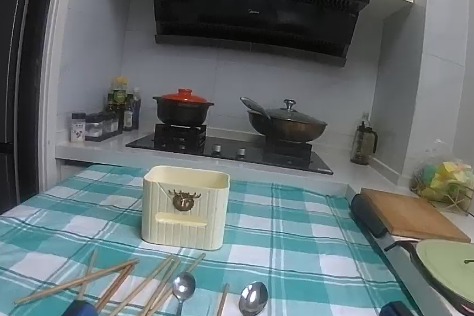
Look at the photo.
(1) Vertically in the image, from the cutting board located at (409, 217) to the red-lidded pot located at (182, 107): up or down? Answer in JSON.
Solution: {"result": "up"}
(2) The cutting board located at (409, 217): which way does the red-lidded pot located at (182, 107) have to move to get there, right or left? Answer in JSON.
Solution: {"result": "right"}
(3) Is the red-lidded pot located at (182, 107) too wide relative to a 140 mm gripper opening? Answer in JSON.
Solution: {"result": true}
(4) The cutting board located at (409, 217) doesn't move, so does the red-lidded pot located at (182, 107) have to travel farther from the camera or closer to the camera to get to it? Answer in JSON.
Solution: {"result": "closer"}
